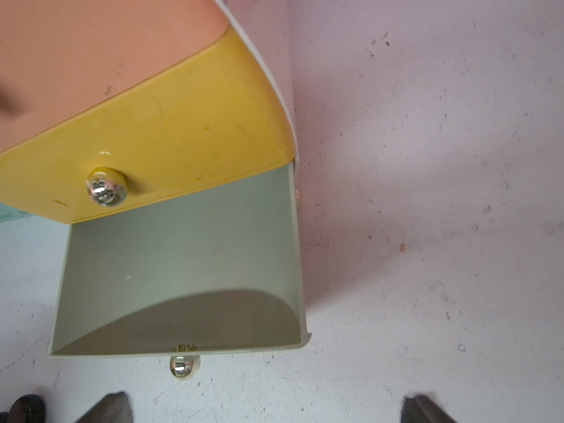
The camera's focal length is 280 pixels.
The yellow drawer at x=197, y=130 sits 12.7 centimeters from the gripper's fingertips.
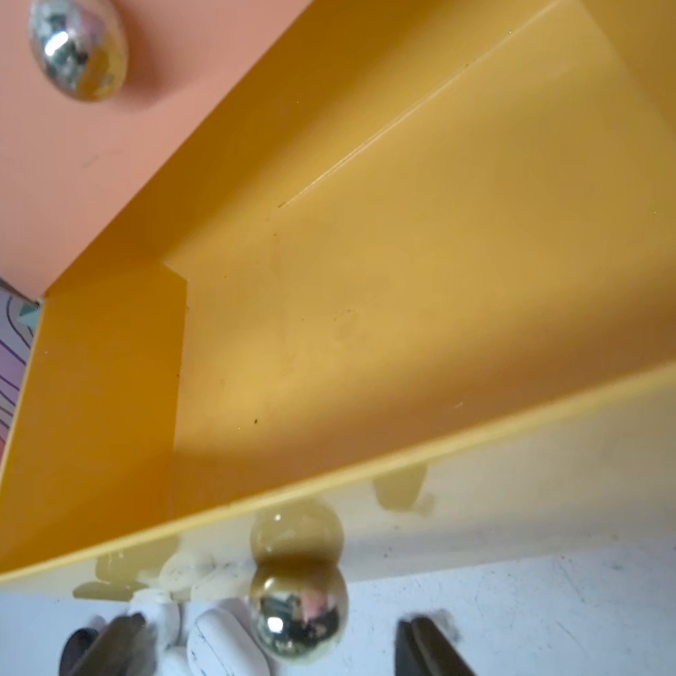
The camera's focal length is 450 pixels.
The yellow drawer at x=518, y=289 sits 11.3 centimeters from the gripper's fingertips.
